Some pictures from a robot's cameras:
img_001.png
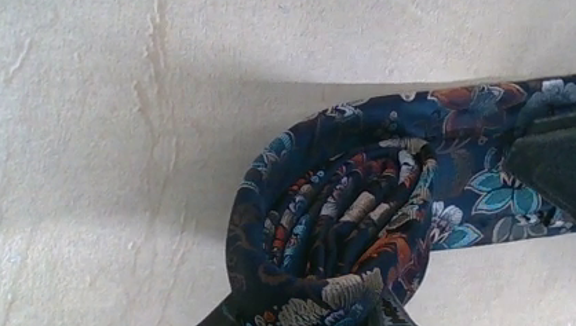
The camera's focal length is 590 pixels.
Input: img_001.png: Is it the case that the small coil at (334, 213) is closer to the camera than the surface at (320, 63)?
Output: Yep
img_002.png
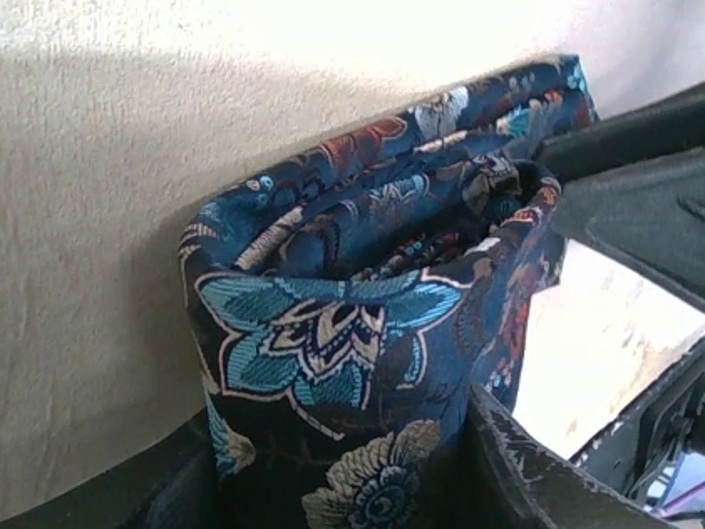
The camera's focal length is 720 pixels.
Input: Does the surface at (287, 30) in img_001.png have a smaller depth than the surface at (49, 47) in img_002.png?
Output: Nope
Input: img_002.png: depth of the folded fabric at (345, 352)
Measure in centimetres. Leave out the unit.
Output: 9.6
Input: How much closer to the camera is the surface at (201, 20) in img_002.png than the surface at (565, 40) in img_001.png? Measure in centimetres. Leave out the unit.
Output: 7.8
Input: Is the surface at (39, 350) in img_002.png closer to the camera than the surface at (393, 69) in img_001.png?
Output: Yep
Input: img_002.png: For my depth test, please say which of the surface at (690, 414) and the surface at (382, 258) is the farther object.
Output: surface at (690, 414)
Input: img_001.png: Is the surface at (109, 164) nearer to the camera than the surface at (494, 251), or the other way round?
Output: surface at (109, 164)
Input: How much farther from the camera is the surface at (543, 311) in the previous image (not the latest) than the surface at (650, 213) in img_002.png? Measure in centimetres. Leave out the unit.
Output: 5.9
